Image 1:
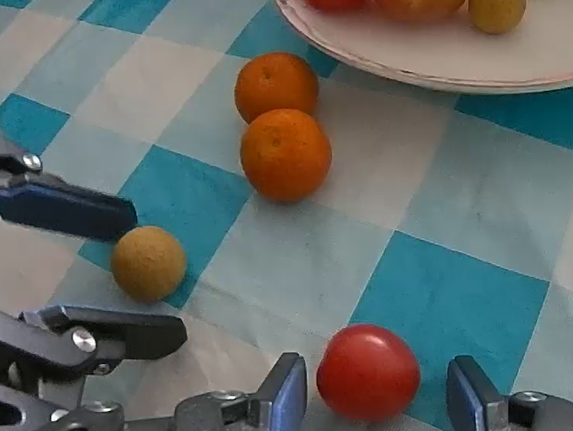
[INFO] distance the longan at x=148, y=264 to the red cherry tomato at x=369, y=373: 8.8 centimeters.
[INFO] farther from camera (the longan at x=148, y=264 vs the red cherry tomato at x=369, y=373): The longan.
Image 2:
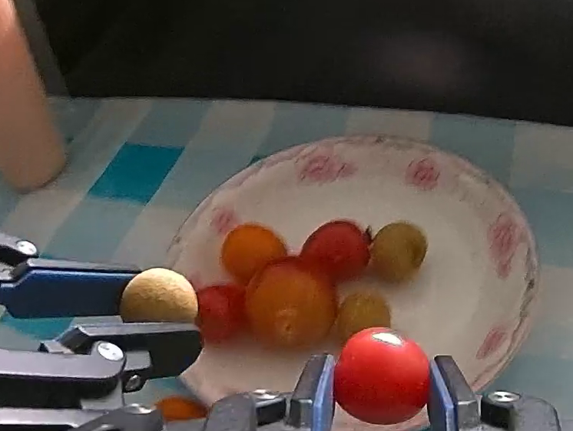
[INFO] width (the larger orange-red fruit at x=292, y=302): 4.2 centimeters.
